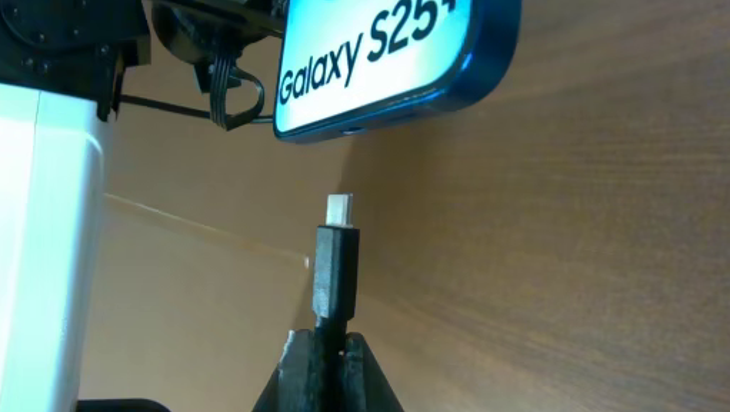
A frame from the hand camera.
1. Is the spot at pixel x=655, y=251 nearer than 20 cm to the camera or not?
no
2. Length of the straight line joining the spot at pixel x=560, y=196 and the spot at pixel x=535, y=329? Use centimeters. A rough figure will do. Leave out the unit.
12
3. camera to the spot at pixel x=275, y=326 distance pls
Use centimeters. A rough figure will do. Leave out the unit.
88
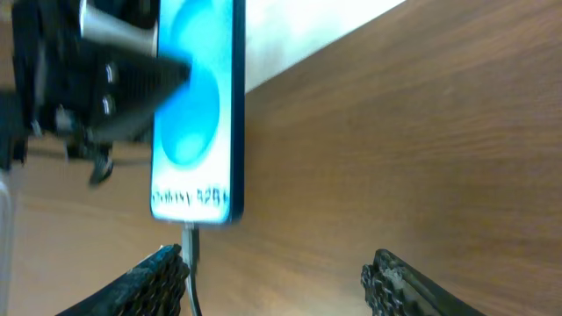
4. Is the spot at pixel x=282, y=115 nearer than 100 cm to the camera or not?
yes
5. Length of the straight line joining the spot at pixel x=188, y=139 and the spot at pixel x=282, y=115? Use centimeters. A rough figure will do. Leave out the unit.
50
6. camera to the spot at pixel x=401, y=16 distance pls
Use centimeters. A rough figure will do. Leave out the unit.
42
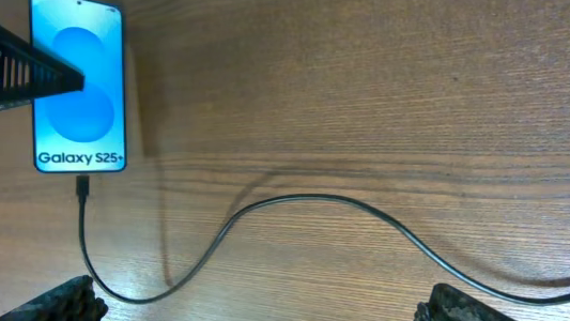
7. Is the spot at pixel x=56, y=248 nearer than 60 cm to the camera or not?
yes
8. Length of the straight line joining the spot at pixel x=241, y=194 and the spot at pixel x=384, y=244? Use centimeters. A rough figure will do. Leave out the unit.
12
9. camera to the spot at pixel x=509, y=71 distance pls
Use centimeters. A rough figure will do. Leave out the unit.
23
